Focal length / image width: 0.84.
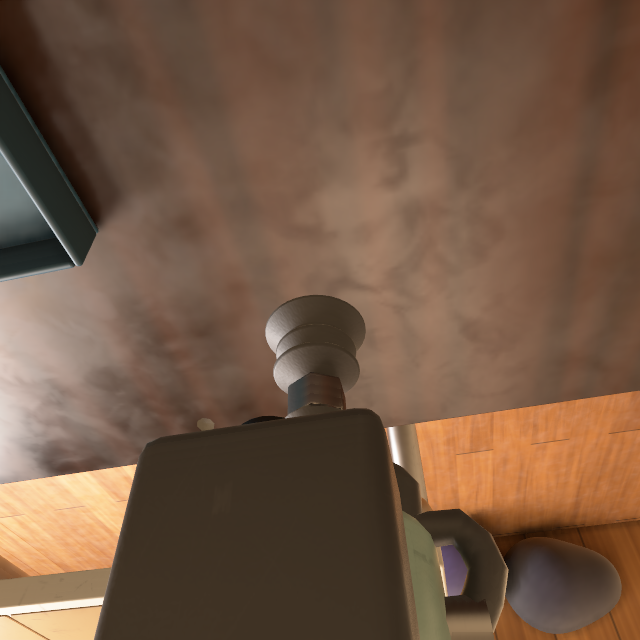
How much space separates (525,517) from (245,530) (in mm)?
2724

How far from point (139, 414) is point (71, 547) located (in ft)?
8.497

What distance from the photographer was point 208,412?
387 mm

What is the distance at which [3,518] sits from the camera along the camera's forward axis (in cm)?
233.2

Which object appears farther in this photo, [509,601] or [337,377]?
[509,601]

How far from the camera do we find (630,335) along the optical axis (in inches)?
13.55

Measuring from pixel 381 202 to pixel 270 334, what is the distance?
0.158 meters

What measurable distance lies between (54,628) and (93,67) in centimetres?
47.9

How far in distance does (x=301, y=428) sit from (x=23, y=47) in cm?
22.8

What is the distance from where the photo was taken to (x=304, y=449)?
6.3 centimetres

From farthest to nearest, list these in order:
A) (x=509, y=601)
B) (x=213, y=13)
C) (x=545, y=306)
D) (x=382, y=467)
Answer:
1. (x=509, y=601)
2. (x=545, y=306)
3. (x=213, y=13)
4. (x=382, y=467)

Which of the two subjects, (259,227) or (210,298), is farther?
(210,298)

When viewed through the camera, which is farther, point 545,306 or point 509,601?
point 509,601

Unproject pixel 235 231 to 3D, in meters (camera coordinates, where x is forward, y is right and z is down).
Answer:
(0.282, -0.044, -0.046)

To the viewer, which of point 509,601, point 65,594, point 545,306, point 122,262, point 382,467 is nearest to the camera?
point 382,467

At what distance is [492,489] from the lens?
2.278 m

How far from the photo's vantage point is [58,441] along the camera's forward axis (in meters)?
0.406

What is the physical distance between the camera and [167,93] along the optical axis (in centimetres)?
23.2

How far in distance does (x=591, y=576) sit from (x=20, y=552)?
2.556 metres

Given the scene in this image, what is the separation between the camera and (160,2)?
0.208 metres

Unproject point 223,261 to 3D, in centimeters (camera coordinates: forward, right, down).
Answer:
(29.5, -5.2, -3.2)

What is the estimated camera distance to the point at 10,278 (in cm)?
26.1

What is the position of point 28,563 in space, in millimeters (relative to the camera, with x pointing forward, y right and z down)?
(2649, -1419, 1186)
